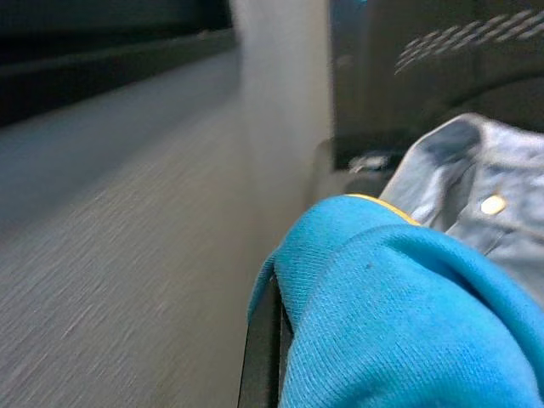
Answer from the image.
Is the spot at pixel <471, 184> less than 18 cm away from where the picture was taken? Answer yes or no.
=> No.
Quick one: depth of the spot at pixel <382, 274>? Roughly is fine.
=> ~7 cm.
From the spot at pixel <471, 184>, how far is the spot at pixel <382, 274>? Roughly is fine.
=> ~30 cm.
